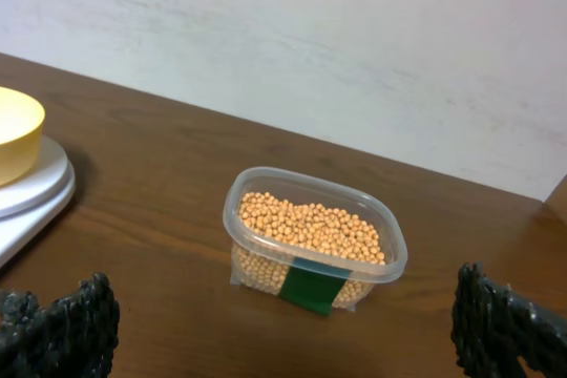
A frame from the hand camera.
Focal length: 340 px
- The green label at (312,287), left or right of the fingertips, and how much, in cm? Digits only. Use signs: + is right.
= +2.7
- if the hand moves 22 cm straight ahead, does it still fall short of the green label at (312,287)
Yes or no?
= No.
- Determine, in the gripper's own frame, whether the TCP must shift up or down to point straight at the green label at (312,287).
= down
